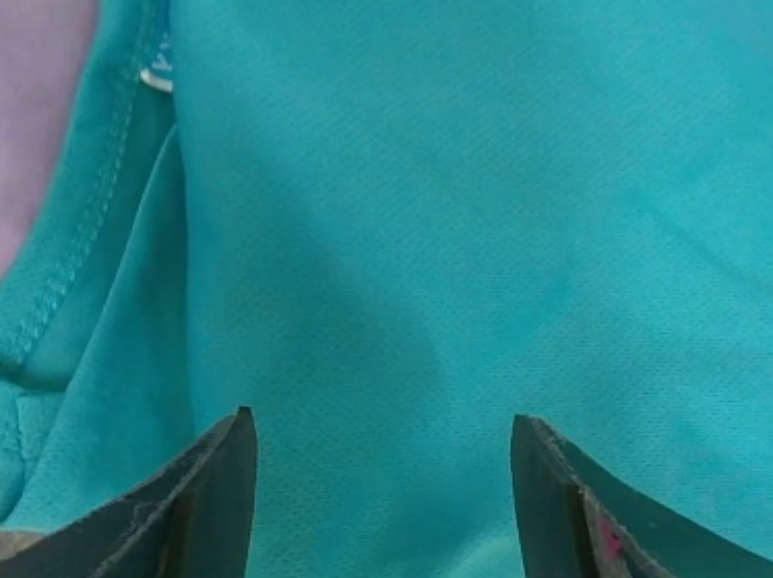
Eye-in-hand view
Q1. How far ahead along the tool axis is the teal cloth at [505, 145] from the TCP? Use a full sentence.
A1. The gripper's remaining advance to be level with the teal cloth at [505, 145] is 66 millimetres.

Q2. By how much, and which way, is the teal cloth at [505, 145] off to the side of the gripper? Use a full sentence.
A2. Compared with the fingertips, the teal cloth at [505, 145] sits off to the side by 27 millimetres right.

